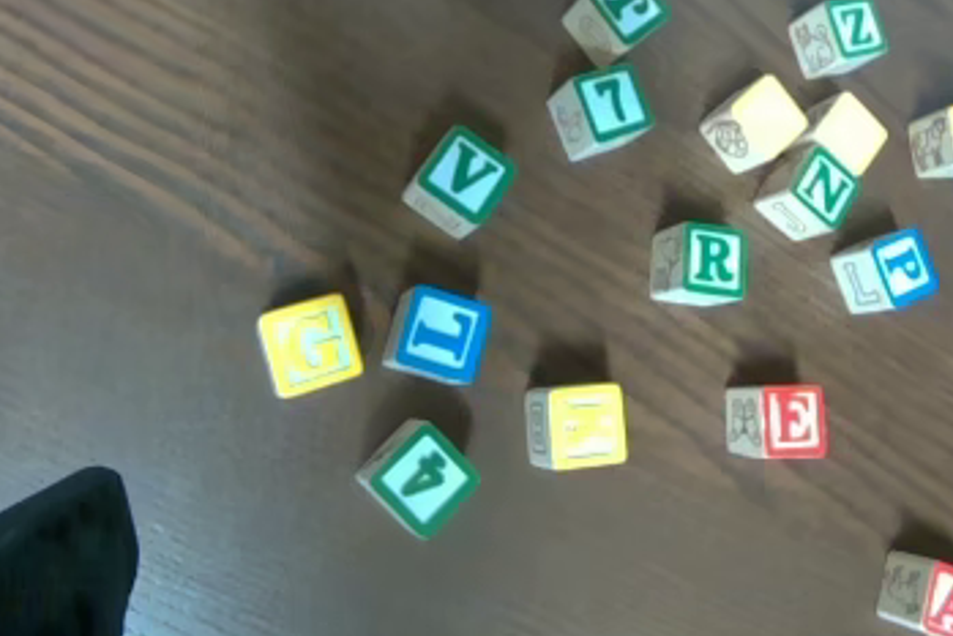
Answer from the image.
**Question:** Tell me how far into the scene the yellow block @ (x=847, y=129) sits, measured from the camera.
[a] 11.7 centimeters
[b] 21.8 centimeters
[c] 40.6 centimeters
**Answer:** [c] 40.6 centimeters

**Question:** The yellow block @ (x=847, y=129) sits on which side of the fingers, left or right?
[a] left
[b] right
**Answer:** [b] right

